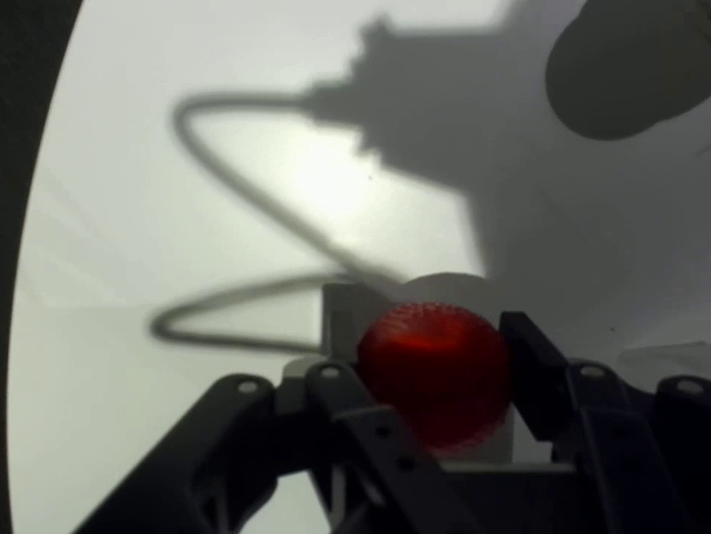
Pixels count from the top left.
Q: What depth does the camera see the point at (541, 128) at?
A: Roughly 0.181m from the viewpoint.
Q: So how far is the point at (493, 71) from the point at (566, 253)?
A: My estimate is 0.065m.
Q: How long would a straight line from the point at (635, 35) to the point at (541, 128) be?
A: It's about 0.037m.
Q: Which is farther away in this picture, the point at (100, 499) or the point at (566, 253)?
A: Farther: the point at (100, 499)
Q: Quick one: depth of the point at (678, 308)?
A: The point at (678, 308) sits about 0.189m away.
Q: the depth at the point at (493, 71)?
A: Close to 0.179m.
Q: Guess how far the point at (635, 35) is from the lens.
A: Roughly 0.172m.
